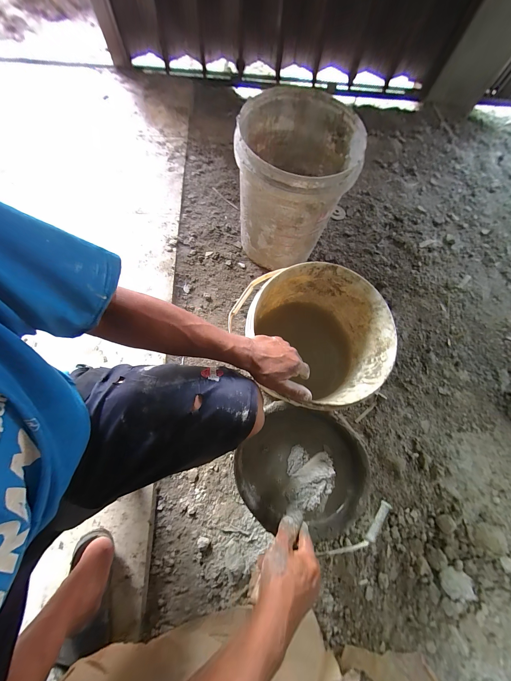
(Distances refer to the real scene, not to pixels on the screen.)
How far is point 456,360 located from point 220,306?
821 millimetres

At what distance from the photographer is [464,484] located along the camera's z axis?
0.695m

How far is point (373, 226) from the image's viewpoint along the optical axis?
957 mm

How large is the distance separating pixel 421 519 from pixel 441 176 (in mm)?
1340

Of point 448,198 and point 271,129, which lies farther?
point 448,198

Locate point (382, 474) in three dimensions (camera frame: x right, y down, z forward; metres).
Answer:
(0.369, 0.390, 0.690)

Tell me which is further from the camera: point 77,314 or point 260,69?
point 260,69

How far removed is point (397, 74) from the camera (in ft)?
3.635

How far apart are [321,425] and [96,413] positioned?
448 mm

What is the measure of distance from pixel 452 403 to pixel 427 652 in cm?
62.1

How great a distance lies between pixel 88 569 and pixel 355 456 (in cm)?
61.5

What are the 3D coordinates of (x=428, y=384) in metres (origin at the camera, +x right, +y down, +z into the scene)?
(0.569, 0.146, 0.780)

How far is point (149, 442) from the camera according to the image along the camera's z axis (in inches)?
13.59

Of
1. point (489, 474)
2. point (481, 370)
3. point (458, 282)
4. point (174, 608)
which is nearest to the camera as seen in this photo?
point (174, 608)

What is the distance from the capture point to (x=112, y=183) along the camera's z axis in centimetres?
88.5

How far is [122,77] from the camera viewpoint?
2.977 ft

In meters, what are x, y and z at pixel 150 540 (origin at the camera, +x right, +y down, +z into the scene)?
(-0.271, 0.518, 0.615)

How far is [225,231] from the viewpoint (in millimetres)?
883

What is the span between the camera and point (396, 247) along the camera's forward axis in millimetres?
930

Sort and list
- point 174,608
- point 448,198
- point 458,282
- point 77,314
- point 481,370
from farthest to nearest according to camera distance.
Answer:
1. point 448,198
2. point 458,282
3. point 481,370
4. point 174,608
5. point 77,314

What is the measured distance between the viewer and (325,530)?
0.480 metres

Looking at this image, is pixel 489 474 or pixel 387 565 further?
pixel 489 474

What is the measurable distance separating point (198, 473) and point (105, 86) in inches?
56.78
